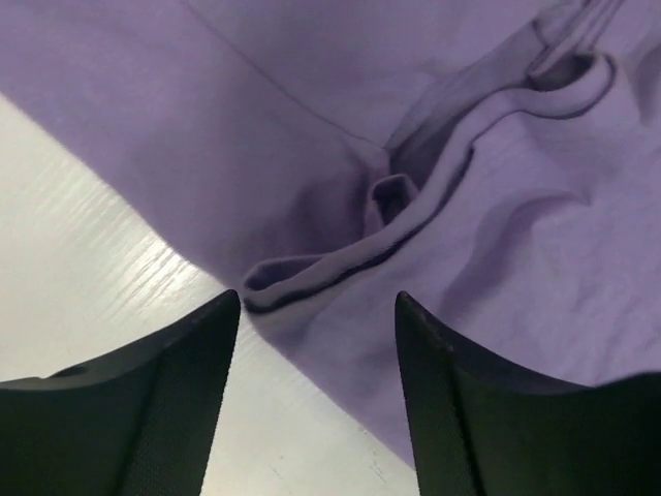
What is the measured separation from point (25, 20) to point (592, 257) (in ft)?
0.875

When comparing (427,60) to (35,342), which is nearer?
(427,60)

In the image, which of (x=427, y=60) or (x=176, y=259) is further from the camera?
(x=176, y=259)

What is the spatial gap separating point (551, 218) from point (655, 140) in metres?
0.059

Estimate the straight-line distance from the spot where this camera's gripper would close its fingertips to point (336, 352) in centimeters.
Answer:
4.0

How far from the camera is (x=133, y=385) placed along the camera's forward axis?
0.070 metres

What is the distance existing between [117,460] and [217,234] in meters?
0.121

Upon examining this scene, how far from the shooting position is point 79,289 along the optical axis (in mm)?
182

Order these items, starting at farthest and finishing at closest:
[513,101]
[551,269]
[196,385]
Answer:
1. [551,269]
2. [513,101]
3. [196,385]

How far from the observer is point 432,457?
3.57 inches

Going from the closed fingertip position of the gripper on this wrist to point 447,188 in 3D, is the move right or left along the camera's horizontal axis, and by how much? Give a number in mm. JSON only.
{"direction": "right", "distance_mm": 55}

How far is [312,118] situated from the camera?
16.7cm

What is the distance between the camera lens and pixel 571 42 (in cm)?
17.1

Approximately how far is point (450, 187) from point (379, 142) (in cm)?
3.6

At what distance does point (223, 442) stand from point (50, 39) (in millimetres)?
199

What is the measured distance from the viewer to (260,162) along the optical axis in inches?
6.71

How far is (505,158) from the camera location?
18.5cm

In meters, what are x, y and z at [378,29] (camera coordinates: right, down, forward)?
(0.019, -0.086, 0.156)

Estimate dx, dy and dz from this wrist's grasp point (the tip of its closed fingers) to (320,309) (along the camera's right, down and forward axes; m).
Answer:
(0.002, 0.007, 0.016)

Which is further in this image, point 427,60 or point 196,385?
point 427,60

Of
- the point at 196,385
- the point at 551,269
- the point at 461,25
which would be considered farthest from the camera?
the point at 551,269

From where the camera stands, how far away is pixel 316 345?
0.175m

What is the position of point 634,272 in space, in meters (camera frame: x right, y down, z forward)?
(0.161, 0.011, 0.212)

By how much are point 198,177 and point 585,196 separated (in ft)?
0.594

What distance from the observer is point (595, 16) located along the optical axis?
0.170m

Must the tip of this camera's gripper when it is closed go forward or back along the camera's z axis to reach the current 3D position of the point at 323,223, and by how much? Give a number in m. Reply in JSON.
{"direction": "forward", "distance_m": 0.031}

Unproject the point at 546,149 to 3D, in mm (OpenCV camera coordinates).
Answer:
(100, -47, 186)
